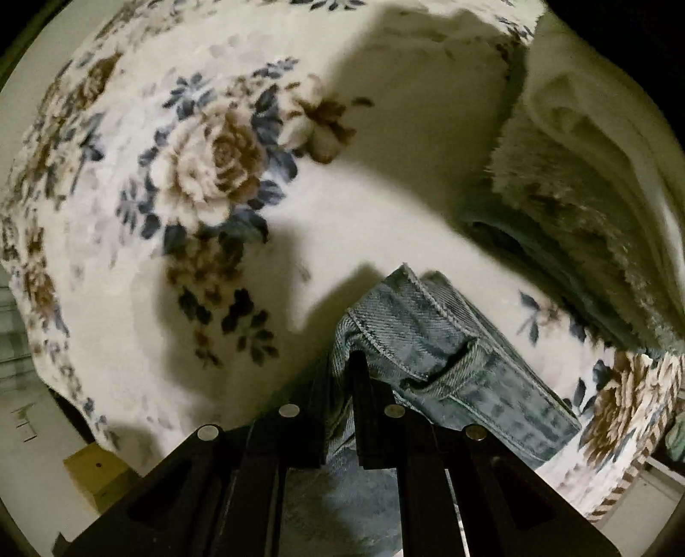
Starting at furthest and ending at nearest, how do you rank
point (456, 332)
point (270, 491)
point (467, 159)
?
point (467, 159), point (456, 332), point (270, 491)

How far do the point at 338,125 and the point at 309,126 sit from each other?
0.021m

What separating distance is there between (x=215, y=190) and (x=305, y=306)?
0.107 meters

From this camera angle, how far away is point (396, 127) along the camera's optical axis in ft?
0.526

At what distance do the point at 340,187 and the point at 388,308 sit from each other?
3.65 inches

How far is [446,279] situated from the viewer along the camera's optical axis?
0.523 ft

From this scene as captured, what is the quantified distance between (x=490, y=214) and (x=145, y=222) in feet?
0.837

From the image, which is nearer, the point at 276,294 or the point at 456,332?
the point at 456,332

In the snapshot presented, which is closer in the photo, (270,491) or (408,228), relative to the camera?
(270,491)

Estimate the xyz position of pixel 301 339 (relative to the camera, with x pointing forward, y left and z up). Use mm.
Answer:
(166, 25, -32)

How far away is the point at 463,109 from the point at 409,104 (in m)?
0.047

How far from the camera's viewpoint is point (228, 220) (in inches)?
6.50

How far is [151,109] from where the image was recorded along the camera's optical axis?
166 mm

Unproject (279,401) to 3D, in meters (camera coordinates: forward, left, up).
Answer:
(0.168, 0.042, -0.077)

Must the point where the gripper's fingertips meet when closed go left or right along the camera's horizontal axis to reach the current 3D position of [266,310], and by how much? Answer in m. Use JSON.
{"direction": "left", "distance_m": 0.049}

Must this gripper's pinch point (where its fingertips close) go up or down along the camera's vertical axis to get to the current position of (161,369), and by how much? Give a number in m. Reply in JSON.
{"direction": "down", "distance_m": 0.030}

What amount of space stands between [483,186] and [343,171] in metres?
0.095

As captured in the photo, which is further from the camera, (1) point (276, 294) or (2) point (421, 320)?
(1) point (276, 294)

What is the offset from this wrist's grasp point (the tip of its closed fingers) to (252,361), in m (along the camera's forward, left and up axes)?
(0.039, 0.061, -0.012)

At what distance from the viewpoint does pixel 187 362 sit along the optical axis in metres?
0.172

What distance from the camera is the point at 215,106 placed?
16.4 centimetres

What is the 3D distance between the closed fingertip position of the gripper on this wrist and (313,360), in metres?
0.042

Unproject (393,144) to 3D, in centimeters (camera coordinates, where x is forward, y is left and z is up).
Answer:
(16.1, -3.7, 10.1)

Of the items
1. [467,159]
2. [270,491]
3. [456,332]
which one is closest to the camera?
[270,491]

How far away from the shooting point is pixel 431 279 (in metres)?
0.159

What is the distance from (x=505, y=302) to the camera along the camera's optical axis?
16.2 cm

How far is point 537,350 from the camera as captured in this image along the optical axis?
0.162 m
